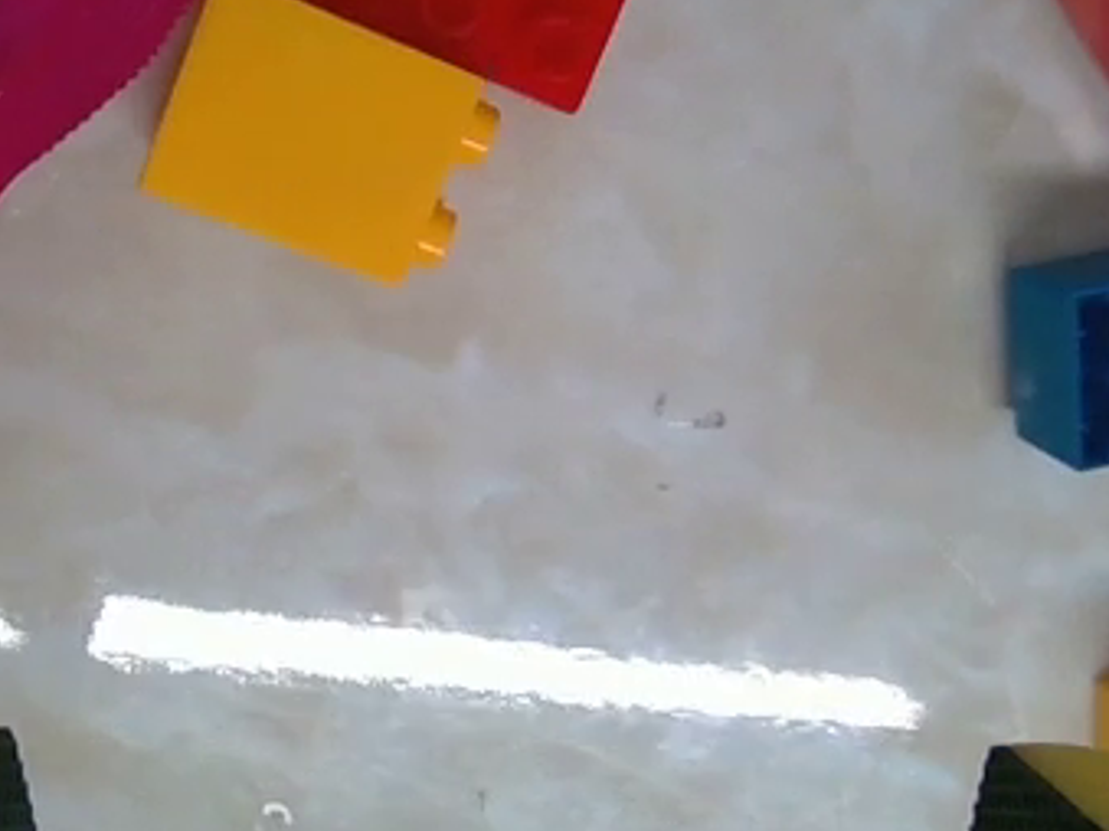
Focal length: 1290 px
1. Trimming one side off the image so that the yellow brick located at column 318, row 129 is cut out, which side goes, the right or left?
left
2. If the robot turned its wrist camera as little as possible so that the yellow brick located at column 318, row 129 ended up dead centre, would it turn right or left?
left
